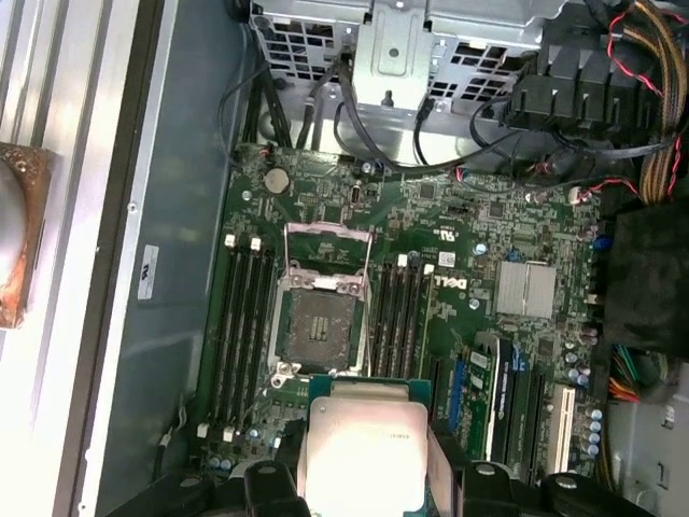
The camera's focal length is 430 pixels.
Going straight from the spot at (658, 409) to the empty socket seen at (321, 312) covers 24.5 cm.
By my estimate, the spot at (176, 365) is 30.3 cm from the camera.
The z-distance from the camera to the empty socket seen at (321, 312) is 34.2 cm.
Checking the spot at (658, 409) against the spot at (236, 113), the one with less depth is the spot at (658, 409).
The spot at (317, 331) lies at roughly 34.1 cm from the camera.
The camera is separated from the spot at (556, 348) by 34.1 cm.
The spot at (478, 375) is at a depth of 29.1 cm.
The straight-line distance between the spot at (176, 365) and the spot at (478, 375) is 21.2 cm.
